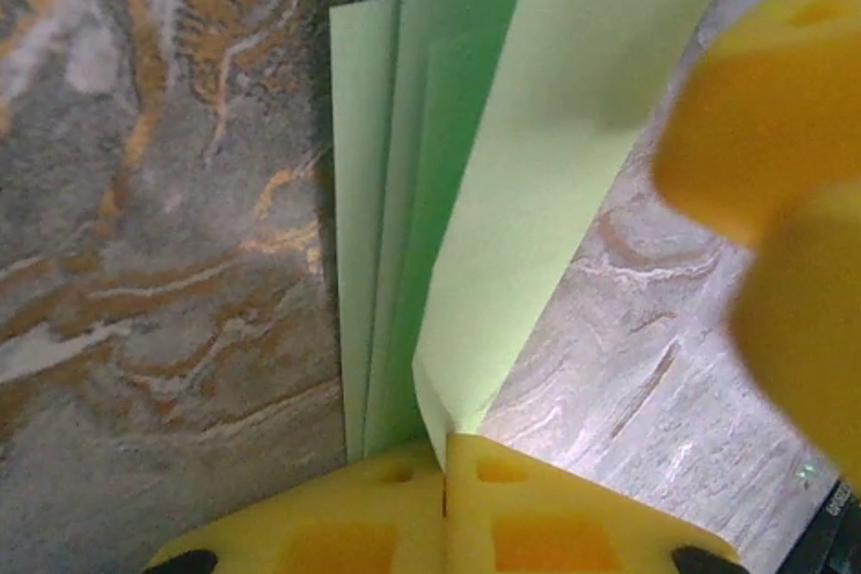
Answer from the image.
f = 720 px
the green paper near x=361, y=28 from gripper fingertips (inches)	2
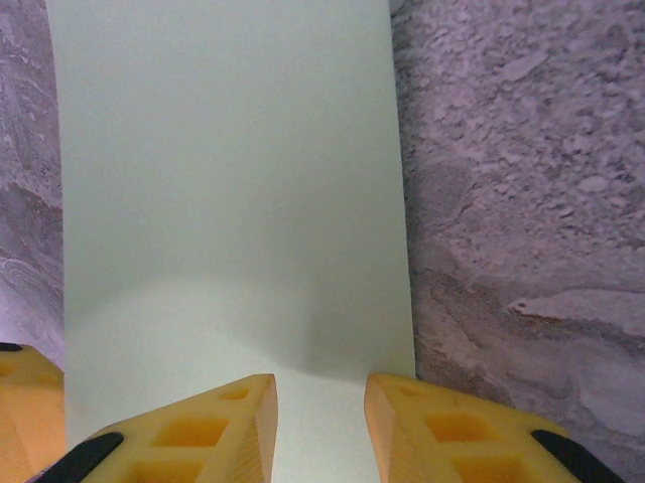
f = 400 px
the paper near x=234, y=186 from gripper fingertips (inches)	2
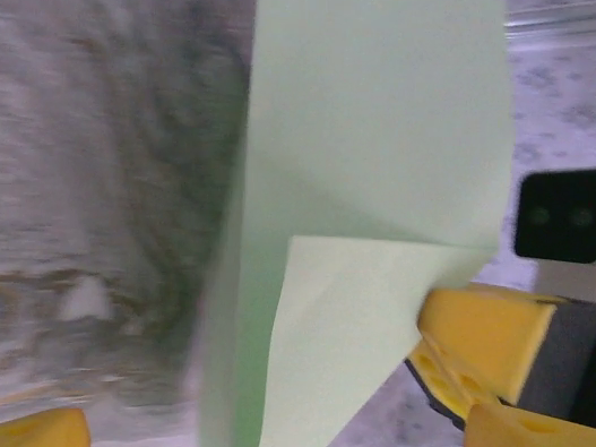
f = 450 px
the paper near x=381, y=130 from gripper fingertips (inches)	4
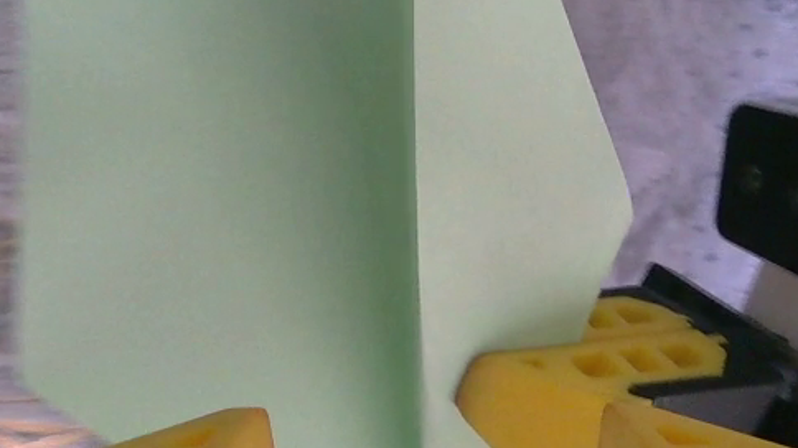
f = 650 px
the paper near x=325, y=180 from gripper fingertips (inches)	3
